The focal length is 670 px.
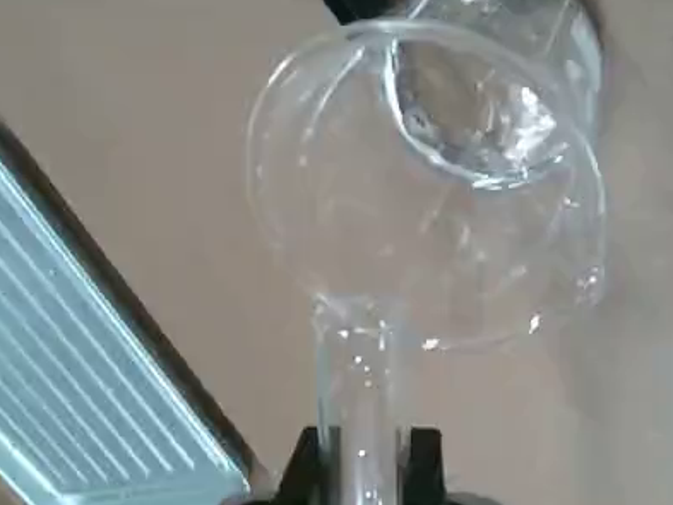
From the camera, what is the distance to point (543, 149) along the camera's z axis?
21.5 centimetres

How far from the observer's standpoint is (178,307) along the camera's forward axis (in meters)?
0.332

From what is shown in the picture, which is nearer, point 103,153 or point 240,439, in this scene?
point 103,153

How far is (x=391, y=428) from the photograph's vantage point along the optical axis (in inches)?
5.34

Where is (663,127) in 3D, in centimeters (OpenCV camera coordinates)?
(10.5, -4.0, 20.3)

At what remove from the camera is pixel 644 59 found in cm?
19.5

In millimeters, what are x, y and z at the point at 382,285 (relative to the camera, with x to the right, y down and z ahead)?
(19, 13, 271)

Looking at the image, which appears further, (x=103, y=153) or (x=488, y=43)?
(x=103, y=153)

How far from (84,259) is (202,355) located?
0.073 metres

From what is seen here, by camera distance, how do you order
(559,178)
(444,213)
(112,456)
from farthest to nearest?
(112,456) → (444,213) → (559,178)

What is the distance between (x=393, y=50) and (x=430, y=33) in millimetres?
52

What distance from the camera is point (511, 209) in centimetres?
23.6

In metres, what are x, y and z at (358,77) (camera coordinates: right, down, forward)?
(0.008, -0.061, 0.230)

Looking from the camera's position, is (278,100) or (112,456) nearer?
(278,100)

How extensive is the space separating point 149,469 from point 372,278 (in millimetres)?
221

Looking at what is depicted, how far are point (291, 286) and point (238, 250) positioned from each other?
0.092 feet

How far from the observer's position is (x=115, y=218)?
31.5 cm

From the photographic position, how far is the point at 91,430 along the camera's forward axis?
41.1 cm

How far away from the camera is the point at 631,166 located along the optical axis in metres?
0.214

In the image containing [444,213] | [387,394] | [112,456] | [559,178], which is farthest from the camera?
[112,456]

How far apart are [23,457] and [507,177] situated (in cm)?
38.5

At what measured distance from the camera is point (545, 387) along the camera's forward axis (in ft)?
0.906

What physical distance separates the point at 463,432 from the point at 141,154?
7.47 inches
